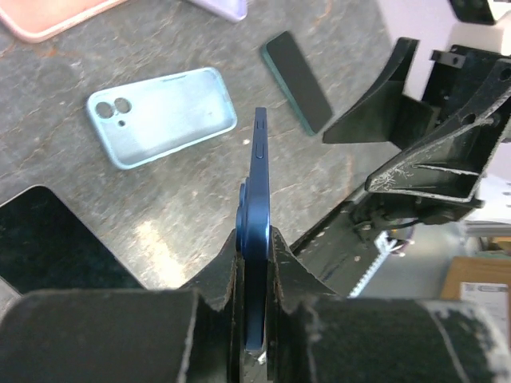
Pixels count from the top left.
> Width of the light blue phone case located at (160, 116) please.
(A) 2 centimeters
(B) 4 centimeters
(C) 8 centimeters
(D) 1 centimeter
(C)
> What's the camera depth reading for the light blue phone case located at (160, 116)?
(A) 18 centimeters
(B) 33 centimeters
(C) 61 centimeters
(D) 10 centimeters
(B)
